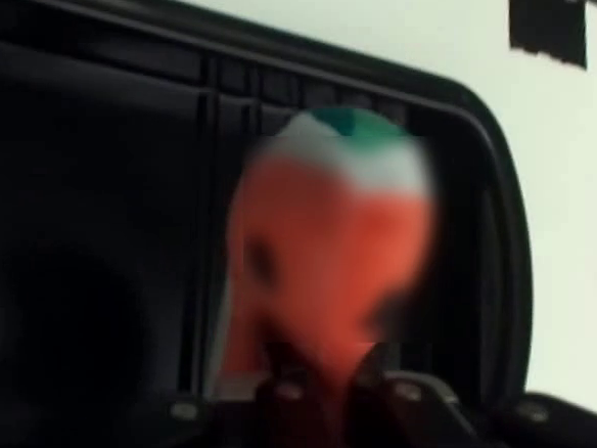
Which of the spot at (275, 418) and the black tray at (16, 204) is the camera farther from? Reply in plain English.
In this photo, of the spot at (275, 418) and the black tray at (16, 204), the more distant one is the black tray at (16, 204).
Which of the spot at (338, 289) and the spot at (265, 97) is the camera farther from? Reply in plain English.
In this photo, of the spot at (338, 289) and the spot at (265, 97), the more distant one is the spot at (265, 97).
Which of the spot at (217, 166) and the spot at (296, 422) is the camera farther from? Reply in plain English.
In this photo, of the spot at (217, 166) and the spot at (296, 422), the more distant one is the spot at (217, 166).
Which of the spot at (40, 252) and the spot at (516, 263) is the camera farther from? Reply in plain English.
In this photo, of the spot at (40, 252) and the spot at (516, 263), the more distant one is the spot at (516, 263).
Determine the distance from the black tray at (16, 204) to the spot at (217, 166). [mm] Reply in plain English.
In the real scene, the black tray at (16, 204) and the spot at (217, 166) are separated by 69 mm, point to point.
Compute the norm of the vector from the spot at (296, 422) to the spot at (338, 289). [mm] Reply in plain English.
As the crow flies, the spot at (296, 422) to the spot at (338, 289) is 31 mm.
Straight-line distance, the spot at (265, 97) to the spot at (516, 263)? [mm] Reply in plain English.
Going straight from the spot at (265, 97) to the spot at (516, 263) covers 114 mm.
